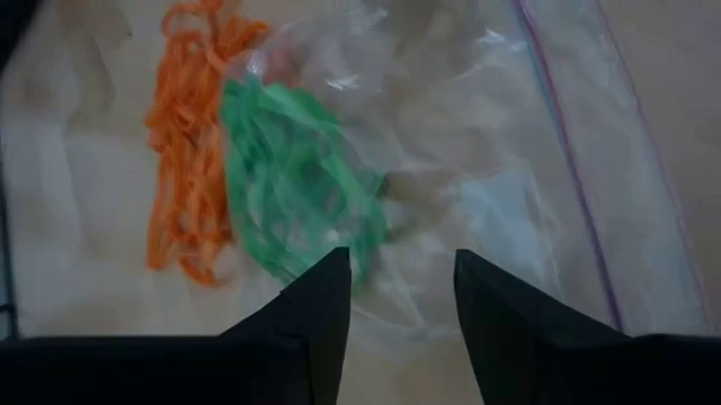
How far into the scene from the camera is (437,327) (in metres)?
0.136

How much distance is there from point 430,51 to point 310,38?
0.242ft

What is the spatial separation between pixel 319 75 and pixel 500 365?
161 mm

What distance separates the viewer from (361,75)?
176mm

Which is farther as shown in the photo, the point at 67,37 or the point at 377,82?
the point at 67,37

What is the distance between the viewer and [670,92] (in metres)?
0.113

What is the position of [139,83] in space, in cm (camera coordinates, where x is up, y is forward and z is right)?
(9.6, 28.7, -17.7)

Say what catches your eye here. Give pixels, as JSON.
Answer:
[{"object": "green bands", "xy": [294, 181]}]

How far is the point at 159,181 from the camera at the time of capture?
0.242 meters

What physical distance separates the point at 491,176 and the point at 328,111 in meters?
0.086

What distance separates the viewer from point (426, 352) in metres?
0.136

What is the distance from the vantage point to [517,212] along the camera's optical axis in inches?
5.09

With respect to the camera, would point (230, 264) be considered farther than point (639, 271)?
Yes

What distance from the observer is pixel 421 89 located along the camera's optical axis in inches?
6.20

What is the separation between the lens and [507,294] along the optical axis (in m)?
0.073

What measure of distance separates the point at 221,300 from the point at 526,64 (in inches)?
7.23

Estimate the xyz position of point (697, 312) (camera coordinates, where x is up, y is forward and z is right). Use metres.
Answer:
(-0.030, 0.101, 0.094)

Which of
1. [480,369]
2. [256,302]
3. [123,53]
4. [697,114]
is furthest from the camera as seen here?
[123,53]
